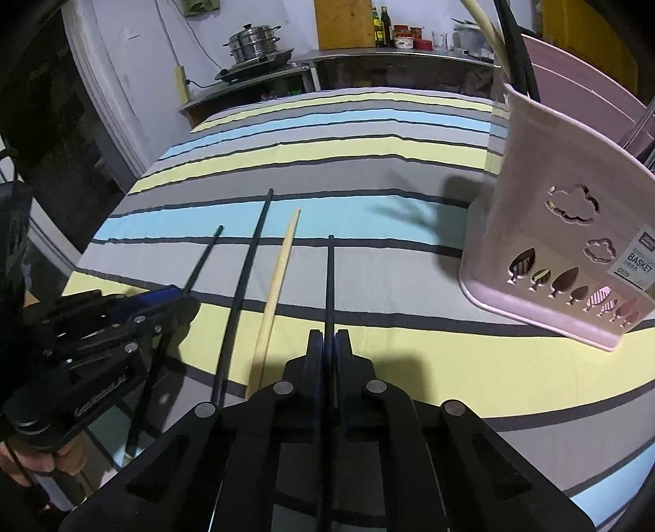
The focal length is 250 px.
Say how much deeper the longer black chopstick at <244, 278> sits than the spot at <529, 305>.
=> 0.060 metres
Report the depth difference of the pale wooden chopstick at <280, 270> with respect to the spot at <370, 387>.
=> 0.083 metres
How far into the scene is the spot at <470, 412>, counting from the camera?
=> 0.059 metres
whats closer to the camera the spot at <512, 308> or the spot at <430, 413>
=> the spot at <430, 413>
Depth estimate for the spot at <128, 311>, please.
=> 0.121 metres
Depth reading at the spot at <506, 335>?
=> 0.108 metres
